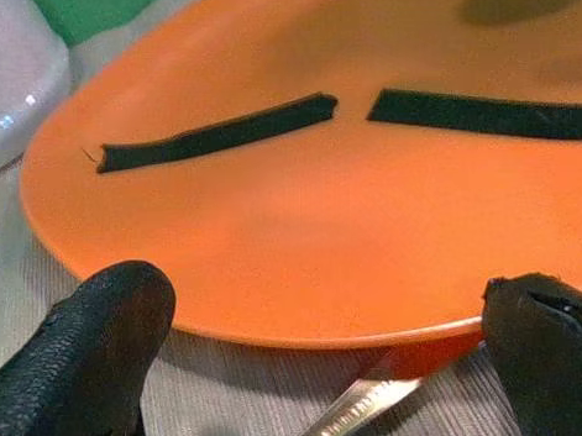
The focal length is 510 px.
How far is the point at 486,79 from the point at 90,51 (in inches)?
8.83

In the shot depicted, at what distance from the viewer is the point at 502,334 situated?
9.1cm

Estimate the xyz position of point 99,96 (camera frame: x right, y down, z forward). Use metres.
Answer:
(-0.084, -0.053, 0.223)

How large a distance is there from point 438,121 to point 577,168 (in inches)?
1.85

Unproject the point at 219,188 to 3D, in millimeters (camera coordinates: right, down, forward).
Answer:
(-26, -10, 181)

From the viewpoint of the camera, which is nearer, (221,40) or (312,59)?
(312,59)

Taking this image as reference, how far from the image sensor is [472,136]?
158 millimetres

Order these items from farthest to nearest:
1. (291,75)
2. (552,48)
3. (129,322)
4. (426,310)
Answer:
(291,75)
(552,48)
(426,310)
(129,322)

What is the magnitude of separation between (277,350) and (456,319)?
4.8cm

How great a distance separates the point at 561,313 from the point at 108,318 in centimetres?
7.0

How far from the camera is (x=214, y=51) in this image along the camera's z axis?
24.2 cm

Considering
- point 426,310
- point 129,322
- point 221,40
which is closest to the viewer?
point 129,322

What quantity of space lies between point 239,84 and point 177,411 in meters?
0.142

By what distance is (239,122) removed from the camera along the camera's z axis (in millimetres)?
204

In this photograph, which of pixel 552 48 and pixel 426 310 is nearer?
pixel 426 310

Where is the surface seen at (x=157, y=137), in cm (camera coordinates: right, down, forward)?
(-5.5, -3.3, 20.9)

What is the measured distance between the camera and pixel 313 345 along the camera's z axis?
113mm

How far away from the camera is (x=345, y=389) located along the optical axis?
0.398 ft

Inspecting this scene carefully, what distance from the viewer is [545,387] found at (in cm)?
7.8

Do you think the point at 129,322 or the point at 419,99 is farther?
the point at 419,99

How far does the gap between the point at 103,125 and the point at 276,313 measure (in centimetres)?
13.1

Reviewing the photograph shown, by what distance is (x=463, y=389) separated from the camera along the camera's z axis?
11.6 centimetres

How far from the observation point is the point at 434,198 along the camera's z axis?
0.480ft
